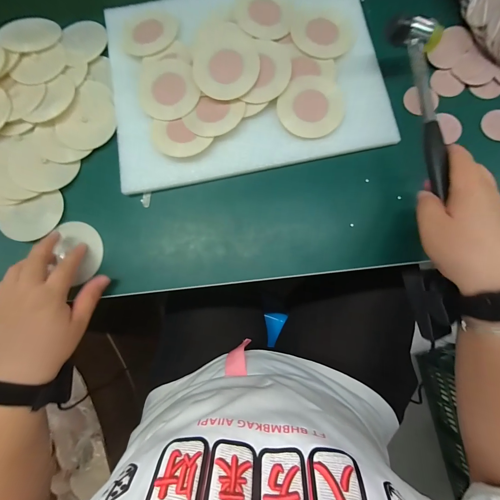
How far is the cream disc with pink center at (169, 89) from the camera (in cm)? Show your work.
Endpoints: (169, 58), (169, 120)
Real size ~ 8.6 cm
Size in the image = 120 - 58 = 62 px
Focal length ~ 250 px
Distance = focal length * real size / size in the image = 250 * 8.6 / 62 = 34.7 cm
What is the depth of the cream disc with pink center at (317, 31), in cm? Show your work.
Endpoints: (290, 34), (352, 34)
Real size ~ 8.6 cm
Size in the image = 352 - 290 = 62 px
Distance = focal length * real size / size in the image = 250 * 8.6 / 62 = 34.7 cm
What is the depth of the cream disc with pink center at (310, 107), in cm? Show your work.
Endpoints: (276, 107), (344, 107)
Real size ~ 9.0 cm
Size in the image = 344 - 276 = 68 px
Distance = focal length * real size / size in the image = 250 * 9.0 / 68 = 33.1 cm
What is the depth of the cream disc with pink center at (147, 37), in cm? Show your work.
Endpoints: (123, 32), (177, 32)
Real size ~ 7.8 cm
Size in the image = 177 - 123 = 54 px
Distance = focal length * real size / size in the image = 250 * 7.8 / 54 = 36.1 cm
